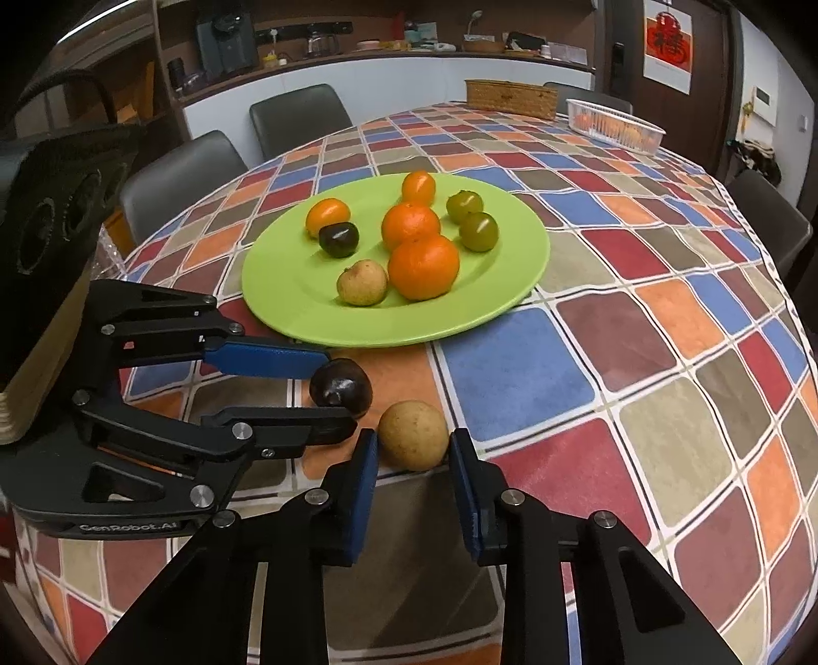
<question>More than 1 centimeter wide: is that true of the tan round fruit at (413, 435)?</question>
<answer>yes</answer>
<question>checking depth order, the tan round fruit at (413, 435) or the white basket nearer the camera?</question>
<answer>Of the white basket and the tan round fruit at (413, 435), the one nearer the lens is the tan round fruit.</answer>
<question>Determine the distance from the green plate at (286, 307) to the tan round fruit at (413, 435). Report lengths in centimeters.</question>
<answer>Measured in 3D, the distance from the green plate to the tan round fruit at (413, 435) is 10.9 centimeters.</answer>
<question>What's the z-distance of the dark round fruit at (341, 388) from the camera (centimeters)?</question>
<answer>From the lens, the dark round fruit at (341, 388) is about 13.1 centimeters away.</answer>
